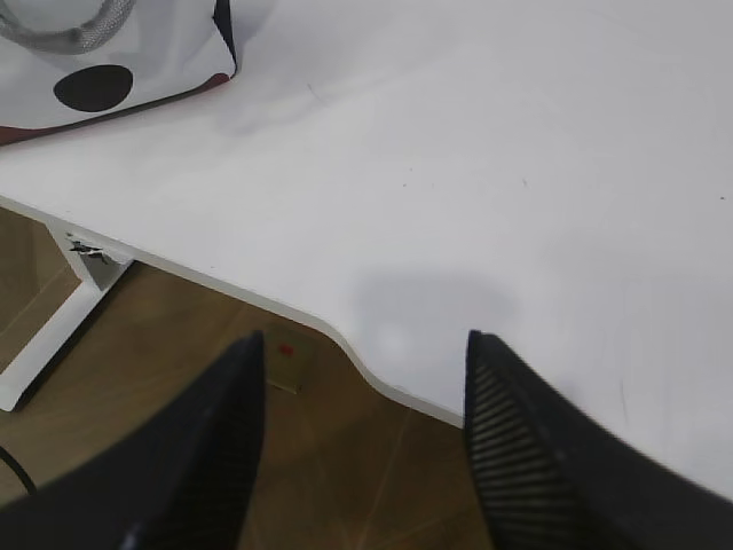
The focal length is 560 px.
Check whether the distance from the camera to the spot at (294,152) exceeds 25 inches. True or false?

False.

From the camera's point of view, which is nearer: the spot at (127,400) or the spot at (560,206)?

The spot at (560,206).

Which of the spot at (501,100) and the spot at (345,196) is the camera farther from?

The spot at (501,100).

